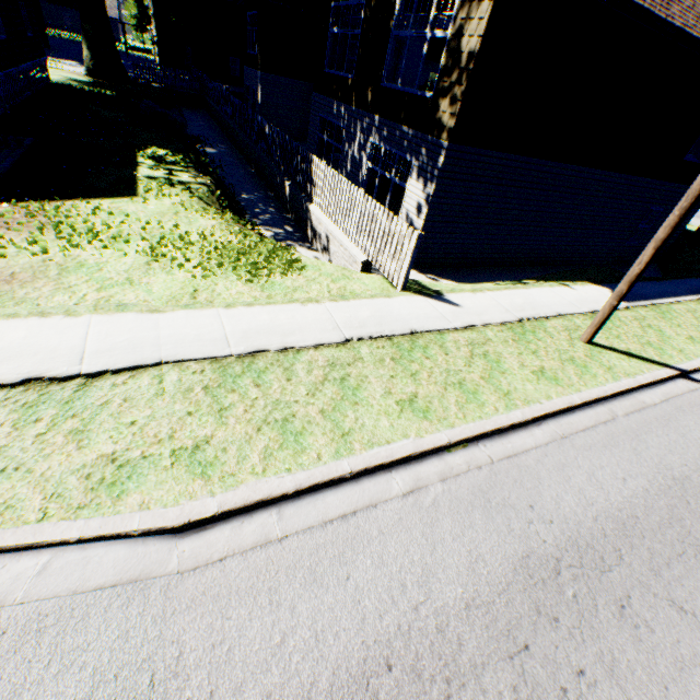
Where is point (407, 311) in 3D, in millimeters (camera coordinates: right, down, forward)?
(1088, -736, 6633)

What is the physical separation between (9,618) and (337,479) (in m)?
2.58

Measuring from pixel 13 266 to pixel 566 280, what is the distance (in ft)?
41.1

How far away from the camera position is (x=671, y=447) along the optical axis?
203 inches

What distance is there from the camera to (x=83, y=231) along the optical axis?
686 centimetres

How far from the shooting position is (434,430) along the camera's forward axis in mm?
4379

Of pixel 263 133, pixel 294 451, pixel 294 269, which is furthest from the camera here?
pixel 263 133

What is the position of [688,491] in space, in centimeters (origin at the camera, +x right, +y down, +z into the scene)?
(439, 184, 454)

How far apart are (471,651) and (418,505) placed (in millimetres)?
1197

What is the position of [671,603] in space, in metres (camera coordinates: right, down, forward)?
(3.08, 2.43, 3.36)

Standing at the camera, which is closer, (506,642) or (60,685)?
(60,685)

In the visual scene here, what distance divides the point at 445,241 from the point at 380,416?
818 cm

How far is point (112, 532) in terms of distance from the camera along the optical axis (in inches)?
112

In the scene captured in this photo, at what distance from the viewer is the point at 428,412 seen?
4602mm

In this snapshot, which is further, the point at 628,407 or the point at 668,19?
the point at 668,19

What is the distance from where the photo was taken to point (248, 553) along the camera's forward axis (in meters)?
3.01

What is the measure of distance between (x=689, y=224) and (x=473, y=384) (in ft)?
94.4

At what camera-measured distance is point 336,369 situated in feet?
16.2

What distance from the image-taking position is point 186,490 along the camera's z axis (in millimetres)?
3213

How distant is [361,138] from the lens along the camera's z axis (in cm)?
1251

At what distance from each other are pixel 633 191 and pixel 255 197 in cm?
1440

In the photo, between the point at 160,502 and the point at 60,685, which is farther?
the point at 160,502

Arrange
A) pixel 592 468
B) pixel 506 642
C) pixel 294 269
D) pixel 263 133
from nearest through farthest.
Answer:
pixel 506 642 → pixel 592 468 → pixel 294 269 → pixel 263 133
